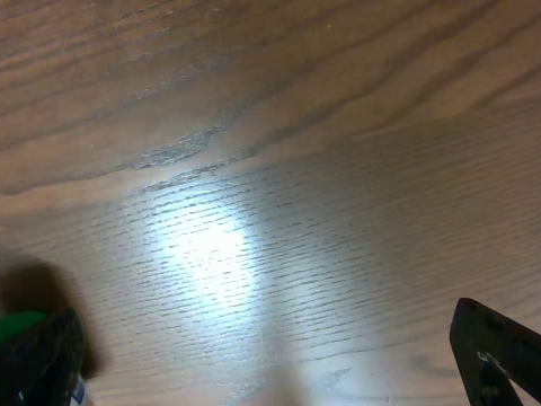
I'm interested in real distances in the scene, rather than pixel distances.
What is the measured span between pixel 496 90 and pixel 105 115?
0.690 ft

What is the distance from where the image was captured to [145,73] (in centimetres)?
18.5

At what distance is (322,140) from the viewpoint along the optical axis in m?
0.205

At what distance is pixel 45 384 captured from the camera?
0.082 m

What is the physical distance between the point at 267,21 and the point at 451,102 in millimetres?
107

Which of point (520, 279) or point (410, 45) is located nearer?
point (410, 45)

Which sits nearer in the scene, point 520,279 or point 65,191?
point 65,191

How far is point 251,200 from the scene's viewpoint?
22.0cm

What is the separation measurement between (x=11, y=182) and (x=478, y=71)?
0.873ft

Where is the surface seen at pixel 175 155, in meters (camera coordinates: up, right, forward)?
(0.027, -0.054, 0.205)

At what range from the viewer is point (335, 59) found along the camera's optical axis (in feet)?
0.614

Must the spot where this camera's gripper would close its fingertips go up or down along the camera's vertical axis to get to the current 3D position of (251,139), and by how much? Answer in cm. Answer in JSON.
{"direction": "up", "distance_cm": 7.0}

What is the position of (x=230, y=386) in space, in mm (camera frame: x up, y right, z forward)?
(-146, -32, 289)

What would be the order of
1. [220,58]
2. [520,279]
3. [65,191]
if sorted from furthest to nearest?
[520,279] > [65,191] > [220,58]

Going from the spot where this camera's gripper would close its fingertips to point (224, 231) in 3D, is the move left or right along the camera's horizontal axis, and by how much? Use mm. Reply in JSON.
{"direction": "left", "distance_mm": 26}

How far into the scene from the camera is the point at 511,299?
262mm

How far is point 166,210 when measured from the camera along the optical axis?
0.720 ft

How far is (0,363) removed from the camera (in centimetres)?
6.7

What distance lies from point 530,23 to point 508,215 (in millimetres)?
111

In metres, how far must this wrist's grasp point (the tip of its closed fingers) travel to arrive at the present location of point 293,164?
0.130

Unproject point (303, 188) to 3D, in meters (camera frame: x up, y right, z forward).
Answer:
(0.008, 0.019, 0.218)

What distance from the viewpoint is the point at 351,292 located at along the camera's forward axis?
0.253 meters

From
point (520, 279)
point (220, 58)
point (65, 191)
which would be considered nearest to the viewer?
point (220, 58)

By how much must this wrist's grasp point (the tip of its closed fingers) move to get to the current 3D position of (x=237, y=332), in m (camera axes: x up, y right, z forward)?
(-0.059, -0.021, 0.170)

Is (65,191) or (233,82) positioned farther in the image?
(65,191)

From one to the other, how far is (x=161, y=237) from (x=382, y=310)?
161mm

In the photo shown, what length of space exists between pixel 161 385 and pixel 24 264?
0.456ft
